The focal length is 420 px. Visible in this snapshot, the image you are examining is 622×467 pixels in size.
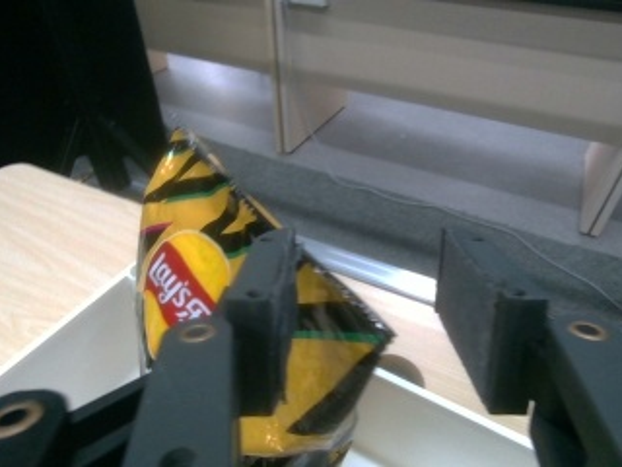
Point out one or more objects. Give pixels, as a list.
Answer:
- chips bag [201,292]

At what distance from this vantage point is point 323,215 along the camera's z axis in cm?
151.6

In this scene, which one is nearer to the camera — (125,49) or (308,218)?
(125,49)

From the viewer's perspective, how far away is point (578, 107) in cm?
118.3

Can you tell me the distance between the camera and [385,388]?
0.227 m

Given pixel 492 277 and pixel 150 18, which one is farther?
pixel 150 18

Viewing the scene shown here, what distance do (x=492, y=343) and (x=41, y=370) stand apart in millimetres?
267

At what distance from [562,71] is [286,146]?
41.40 inches

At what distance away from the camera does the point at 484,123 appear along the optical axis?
202.1 cm

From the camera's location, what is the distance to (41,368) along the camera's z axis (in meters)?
0.251

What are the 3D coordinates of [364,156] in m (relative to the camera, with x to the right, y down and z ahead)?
(0.232, -0.331, 1.816)

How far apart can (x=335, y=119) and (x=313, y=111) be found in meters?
0.212

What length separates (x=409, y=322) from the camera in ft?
1.164

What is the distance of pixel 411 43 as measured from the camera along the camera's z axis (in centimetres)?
132.5

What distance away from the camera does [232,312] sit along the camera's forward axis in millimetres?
73

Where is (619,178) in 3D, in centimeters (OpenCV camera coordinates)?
(93.0, -16.7, 122.5)

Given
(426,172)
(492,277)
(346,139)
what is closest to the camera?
(492,277)

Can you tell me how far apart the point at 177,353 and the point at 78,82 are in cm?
149.8
